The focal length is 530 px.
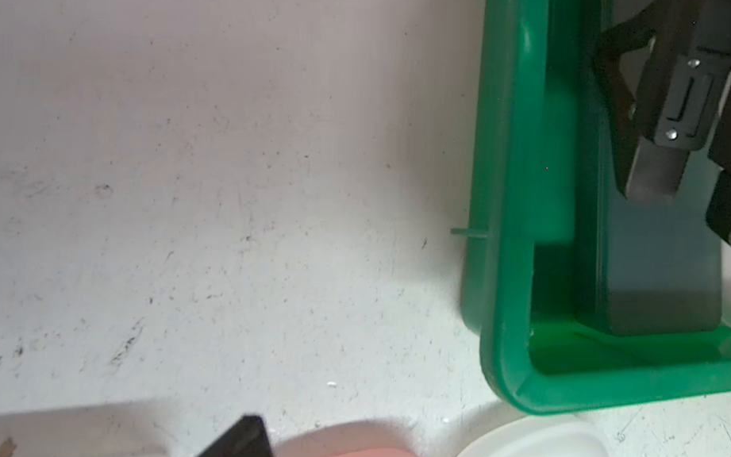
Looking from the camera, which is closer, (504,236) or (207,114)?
(504,236)

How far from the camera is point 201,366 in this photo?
0.20 metres

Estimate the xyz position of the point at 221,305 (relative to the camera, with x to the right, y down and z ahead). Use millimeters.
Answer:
(-43, 22, 200)

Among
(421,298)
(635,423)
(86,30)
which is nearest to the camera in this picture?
(86,30)

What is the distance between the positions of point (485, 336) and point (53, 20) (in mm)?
158

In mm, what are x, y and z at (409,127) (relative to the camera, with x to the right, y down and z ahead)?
(18, -38, 214)

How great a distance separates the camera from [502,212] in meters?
0.16

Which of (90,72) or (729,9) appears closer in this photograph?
(729,9)

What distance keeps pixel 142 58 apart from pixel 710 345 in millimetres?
234

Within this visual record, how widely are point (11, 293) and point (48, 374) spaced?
24mm

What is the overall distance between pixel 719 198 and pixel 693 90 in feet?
0.11

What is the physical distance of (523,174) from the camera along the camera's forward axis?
16.2 cm

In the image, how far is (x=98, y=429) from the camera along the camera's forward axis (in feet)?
0.64

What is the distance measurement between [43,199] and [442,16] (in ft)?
0.47

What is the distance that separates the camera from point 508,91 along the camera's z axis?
162 mm

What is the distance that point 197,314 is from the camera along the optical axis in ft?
0.65

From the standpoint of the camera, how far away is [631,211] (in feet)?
0.69

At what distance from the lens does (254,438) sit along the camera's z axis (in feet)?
0.35

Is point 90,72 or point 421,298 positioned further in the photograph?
point 421,298

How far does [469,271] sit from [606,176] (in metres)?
0.07

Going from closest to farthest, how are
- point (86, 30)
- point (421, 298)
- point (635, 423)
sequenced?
point (86, 30) → point (421, 298) → point (635, 423)

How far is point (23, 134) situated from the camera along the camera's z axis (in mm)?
187

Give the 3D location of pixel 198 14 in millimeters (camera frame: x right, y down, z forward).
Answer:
(-54, -69, 196)
